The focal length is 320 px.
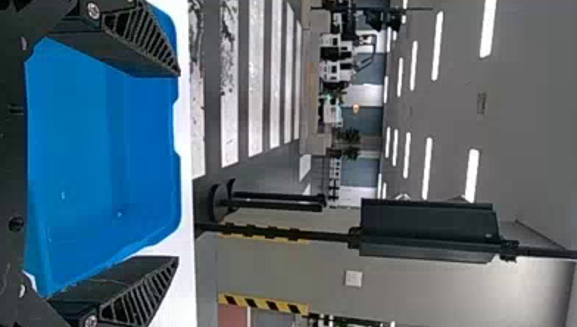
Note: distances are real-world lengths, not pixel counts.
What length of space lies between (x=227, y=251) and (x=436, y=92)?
5234 millimetres

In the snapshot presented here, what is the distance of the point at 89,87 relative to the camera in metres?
0.42

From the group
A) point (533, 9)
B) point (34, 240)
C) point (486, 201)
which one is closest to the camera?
point (34, 240)

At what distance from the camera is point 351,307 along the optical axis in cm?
256.3

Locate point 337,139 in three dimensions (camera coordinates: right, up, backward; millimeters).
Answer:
(1791, 880, -11562)

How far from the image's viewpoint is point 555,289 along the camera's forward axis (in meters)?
2.24

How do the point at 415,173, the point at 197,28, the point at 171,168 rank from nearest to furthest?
the point at 171,168 < the point at 197,28 < the point at 415,173

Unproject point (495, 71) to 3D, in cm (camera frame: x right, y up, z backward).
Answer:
(240.6, 107.3, -364.1)

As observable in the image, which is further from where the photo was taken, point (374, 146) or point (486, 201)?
point (374, 146)

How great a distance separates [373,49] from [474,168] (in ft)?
24.35

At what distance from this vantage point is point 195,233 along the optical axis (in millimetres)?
2361

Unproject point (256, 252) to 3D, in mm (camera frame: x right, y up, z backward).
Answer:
(-264, -746, -2662)

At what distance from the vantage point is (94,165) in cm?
43.4

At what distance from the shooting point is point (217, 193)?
2663 mm

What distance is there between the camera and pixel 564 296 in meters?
2.24

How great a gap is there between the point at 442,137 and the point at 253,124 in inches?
144.20

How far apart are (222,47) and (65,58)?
2447 mm

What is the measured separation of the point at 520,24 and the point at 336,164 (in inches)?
337.22

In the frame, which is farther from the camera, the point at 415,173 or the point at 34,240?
the point at 415,173

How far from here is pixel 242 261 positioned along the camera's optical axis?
8.848ft

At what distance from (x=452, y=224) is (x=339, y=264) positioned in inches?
42.75

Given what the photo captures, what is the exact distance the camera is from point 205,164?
8.137 ft

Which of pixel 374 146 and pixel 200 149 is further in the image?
pixel 374 146
